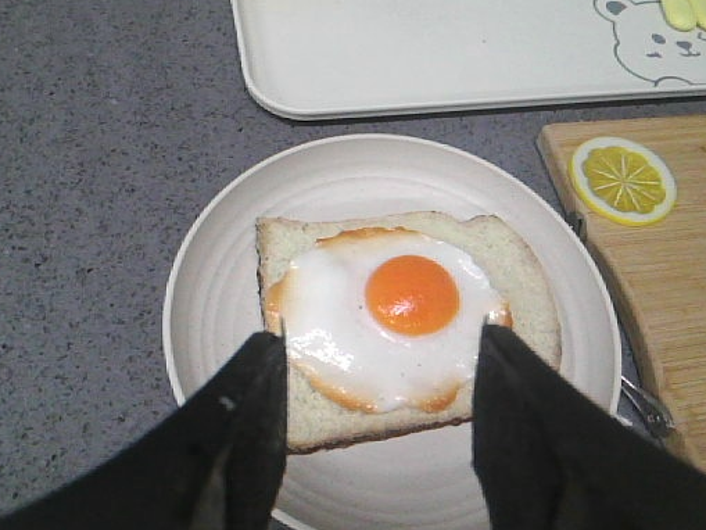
the spot at pixel column 221, row 269 z distance from camera (cm): 31.7
the spot at pixel column 232, row 165 z distance from camera (cm): 36.1
the spot at pixel column 637, row 242 z distance from camera (cm): 34.4
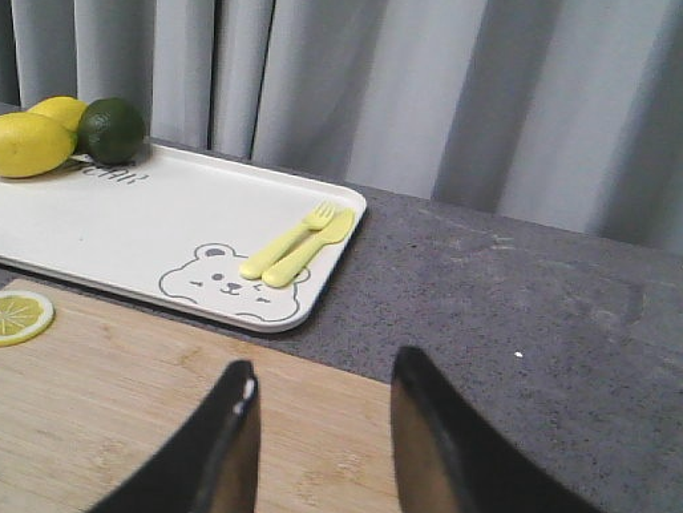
the spot at pixel column 23, row 150 z distance from camera (cm): 60.8
the spot at pixel column 168, row 11 z distance from camera (cm): 70.9
the spot at pixel column 263, row 196 z distance from camera (cm): 67.6
